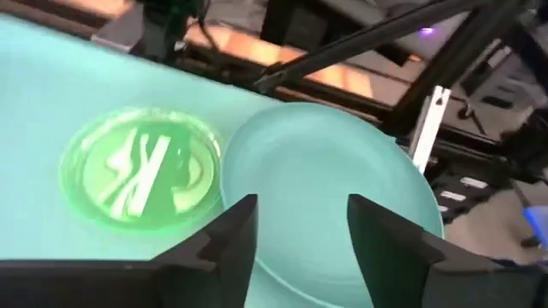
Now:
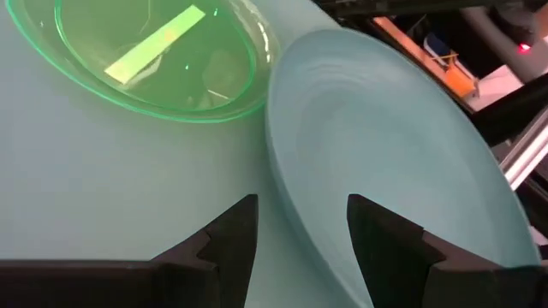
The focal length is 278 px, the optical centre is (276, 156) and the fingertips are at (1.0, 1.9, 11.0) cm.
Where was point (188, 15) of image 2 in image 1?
[161, 144]
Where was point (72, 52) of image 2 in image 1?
[101, 210]
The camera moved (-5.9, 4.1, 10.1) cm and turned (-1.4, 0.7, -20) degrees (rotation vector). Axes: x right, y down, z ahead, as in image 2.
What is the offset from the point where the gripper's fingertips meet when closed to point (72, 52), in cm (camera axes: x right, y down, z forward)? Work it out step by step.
Same point in image 1: (101, 210)
Lens distortion: small
Without the rotation = (101, 210) rotated by (1.4, -0.7, 20) degrees = (90, 140)
Parallax in y = 140 − 52 = 88 px
Pixels from centre = 140 − 156 = -16 px
Depth = (focal length × move down − pixels from centre × move ahead) / parallax = (278 × 4.1 − (-16) × 10.1) / 88 = (1139.8 − (-161.6)) / 88 = 1301.4 / 88 = 14.8 cm
Right of the camera ≈ -11.0 cm
Down from the camera ≈ -5.6 cm
From the fingertips = (right, down, depth) − fingertips = (-11.0, -5.6, 14.8) − (1.0, 1.9, 11.0) = (-12.0, -7.5, 3.8) cm
Between the fingers? no
